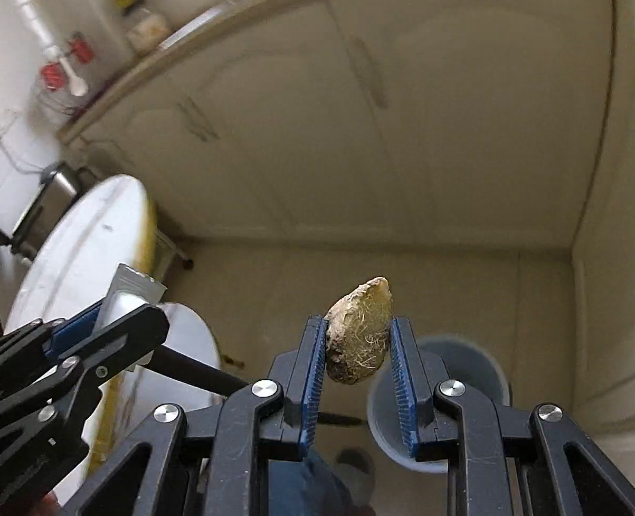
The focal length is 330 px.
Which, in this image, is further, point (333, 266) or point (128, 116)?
point (333, 266)

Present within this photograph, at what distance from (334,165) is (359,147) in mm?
89

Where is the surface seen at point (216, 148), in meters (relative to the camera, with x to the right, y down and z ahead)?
(-0.272, -0.282, 0.797)

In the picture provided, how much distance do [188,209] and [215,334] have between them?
465 mm

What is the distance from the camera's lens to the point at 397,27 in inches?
15.55

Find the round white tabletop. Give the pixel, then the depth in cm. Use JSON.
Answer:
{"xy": [89, 243], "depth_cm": 33.1}

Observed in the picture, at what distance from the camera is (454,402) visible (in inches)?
2.69

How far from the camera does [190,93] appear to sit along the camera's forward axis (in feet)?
2.112

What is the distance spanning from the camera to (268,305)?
3.549 feet

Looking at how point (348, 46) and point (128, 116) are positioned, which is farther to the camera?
point (128, 116)

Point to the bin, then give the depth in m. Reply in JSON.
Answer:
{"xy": [485, 365], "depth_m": 0.513}

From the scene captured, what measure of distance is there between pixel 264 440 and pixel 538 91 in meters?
0.579

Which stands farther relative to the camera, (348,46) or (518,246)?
(518,246)

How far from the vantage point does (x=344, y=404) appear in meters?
0.810

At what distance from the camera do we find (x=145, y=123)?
0.777m

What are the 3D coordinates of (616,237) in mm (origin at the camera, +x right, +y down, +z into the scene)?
(529, -31, 400)

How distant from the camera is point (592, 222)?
0.516 m

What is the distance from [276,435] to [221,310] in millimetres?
1156

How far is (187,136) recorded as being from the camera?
787 millimetres
